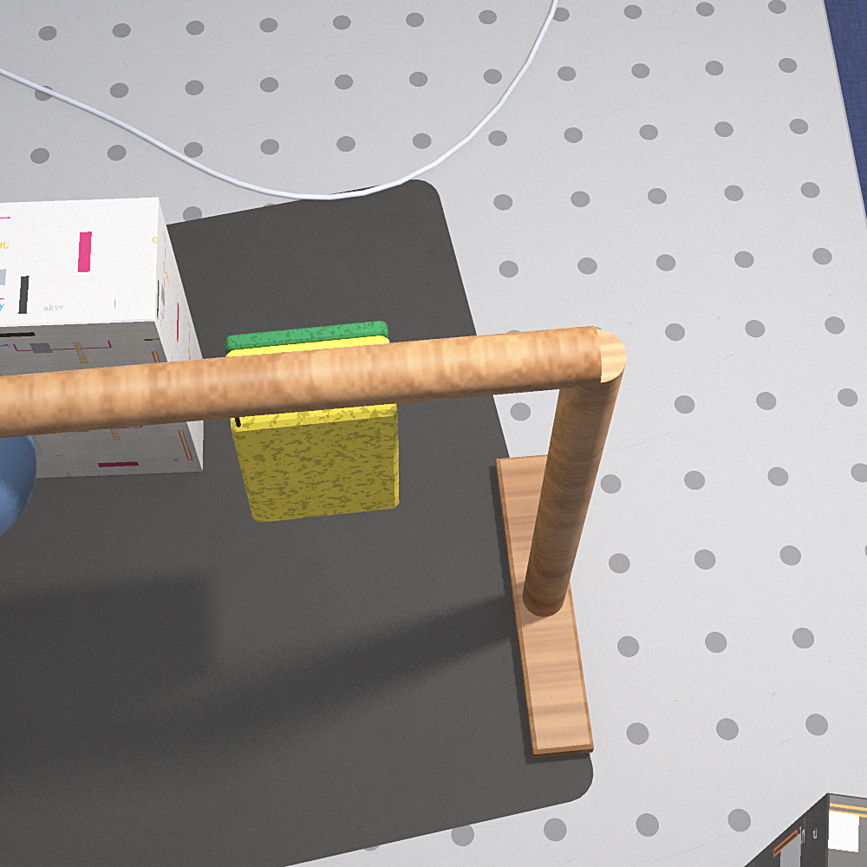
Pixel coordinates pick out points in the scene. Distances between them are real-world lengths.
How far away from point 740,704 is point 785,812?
57mm

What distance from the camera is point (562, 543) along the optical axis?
0.704 meters

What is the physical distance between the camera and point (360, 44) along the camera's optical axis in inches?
38.04

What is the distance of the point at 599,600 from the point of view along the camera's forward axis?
81.7 centimetres

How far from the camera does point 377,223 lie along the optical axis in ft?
2.993

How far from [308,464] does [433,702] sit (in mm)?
219

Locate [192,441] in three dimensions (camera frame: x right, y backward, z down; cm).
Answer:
(-12.5, -80.9, 0.4)

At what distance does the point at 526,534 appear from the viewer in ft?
2.687

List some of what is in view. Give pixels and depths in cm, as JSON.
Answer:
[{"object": "box", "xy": [94, 316], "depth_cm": 69.2}]

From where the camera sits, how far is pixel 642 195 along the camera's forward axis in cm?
92.2

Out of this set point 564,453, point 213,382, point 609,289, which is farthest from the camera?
point 609,289

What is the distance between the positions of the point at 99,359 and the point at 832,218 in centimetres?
44.3

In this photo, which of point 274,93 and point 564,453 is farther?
point 274,93

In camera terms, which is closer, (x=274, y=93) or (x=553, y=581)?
(x=553, y=581)

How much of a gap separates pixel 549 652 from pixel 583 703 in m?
0.031

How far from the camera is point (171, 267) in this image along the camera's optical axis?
0.753 metres

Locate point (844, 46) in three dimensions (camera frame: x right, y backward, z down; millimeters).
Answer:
(489, -1867, -461)

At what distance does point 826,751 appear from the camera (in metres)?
0.785
